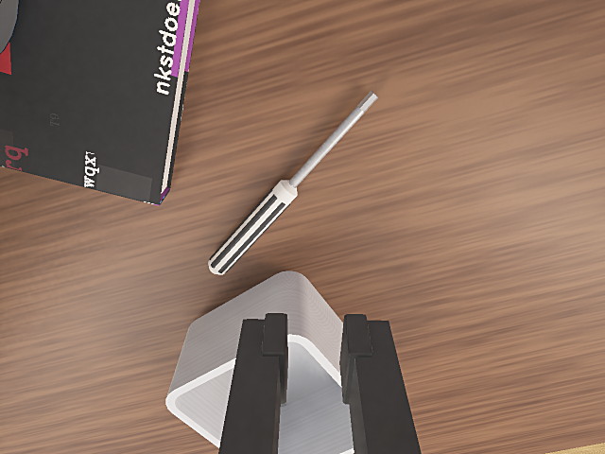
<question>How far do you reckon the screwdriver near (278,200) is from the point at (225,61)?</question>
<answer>around 7.5 centimetres</answer>
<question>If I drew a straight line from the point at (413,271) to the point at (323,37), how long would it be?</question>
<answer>around 15.6 centimetres</answer>
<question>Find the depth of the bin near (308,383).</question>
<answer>around 29.8 centimetres</answer>
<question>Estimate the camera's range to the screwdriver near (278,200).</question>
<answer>around 21.0 centimetres</answer>
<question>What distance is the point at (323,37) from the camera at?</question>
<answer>around 18.3 centimetres</answer>
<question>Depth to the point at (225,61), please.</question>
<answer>around 18.7 centimetres</answer>
